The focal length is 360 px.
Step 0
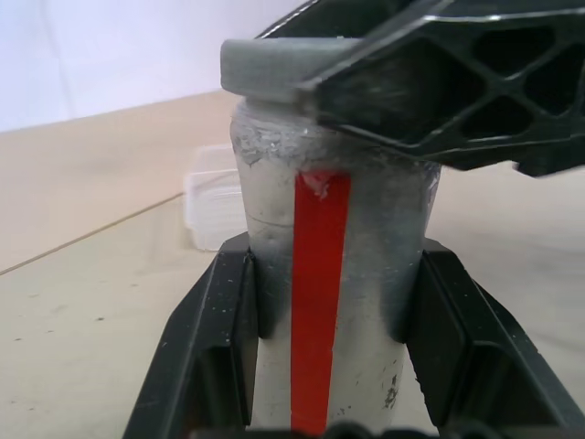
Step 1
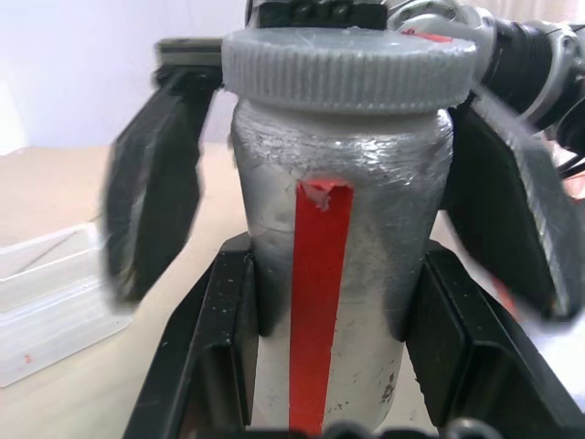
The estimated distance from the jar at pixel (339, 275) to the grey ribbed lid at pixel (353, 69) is 0.035m.
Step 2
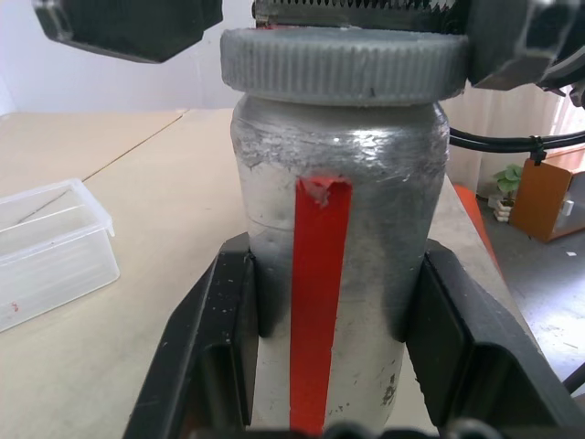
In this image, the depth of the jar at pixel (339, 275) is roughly 0.067m.
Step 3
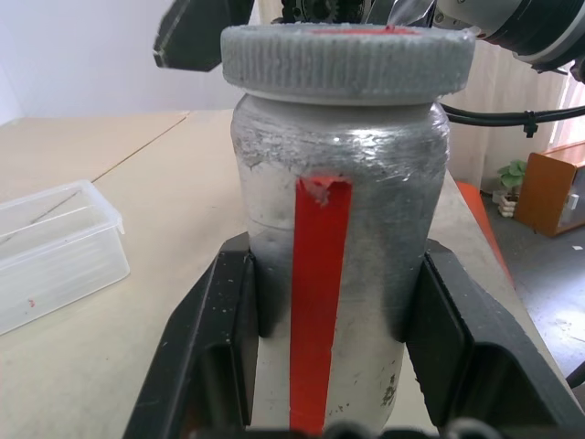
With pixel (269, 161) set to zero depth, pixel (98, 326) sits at 0.139m.
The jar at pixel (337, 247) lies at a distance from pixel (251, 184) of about 0.020m.
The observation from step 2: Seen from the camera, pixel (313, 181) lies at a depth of 0.061m.
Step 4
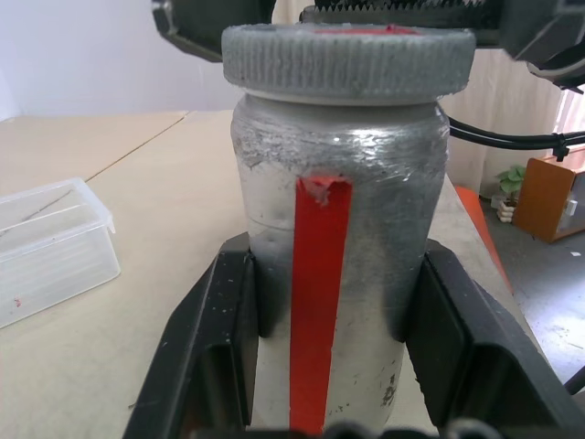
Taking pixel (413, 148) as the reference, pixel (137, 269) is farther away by 0.179m.
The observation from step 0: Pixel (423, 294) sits 0.076m from the camera.
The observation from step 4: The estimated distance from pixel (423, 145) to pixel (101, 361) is 0.183m.
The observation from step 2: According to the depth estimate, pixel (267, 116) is 0.063m from the camera.
